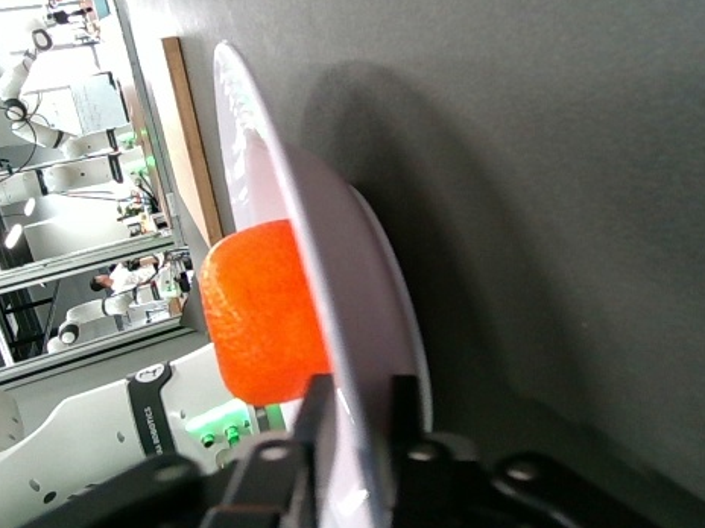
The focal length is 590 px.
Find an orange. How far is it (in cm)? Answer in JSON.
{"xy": [259, 311], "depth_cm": 19.3}
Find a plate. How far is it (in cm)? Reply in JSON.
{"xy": [357, 308], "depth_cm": 14.4}
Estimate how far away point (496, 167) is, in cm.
13.4
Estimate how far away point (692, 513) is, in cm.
10.5
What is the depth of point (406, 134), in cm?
17.1
